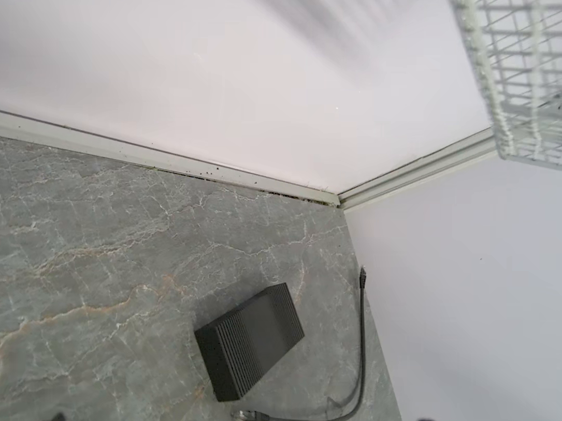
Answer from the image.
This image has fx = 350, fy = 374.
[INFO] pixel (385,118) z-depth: 19.9 inches
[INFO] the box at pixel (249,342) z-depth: 13.2 inches
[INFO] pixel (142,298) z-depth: 11.1 inches
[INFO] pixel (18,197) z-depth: 8.9 inches
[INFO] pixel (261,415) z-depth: 13.4 inches
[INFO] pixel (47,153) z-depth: 10.1 inches
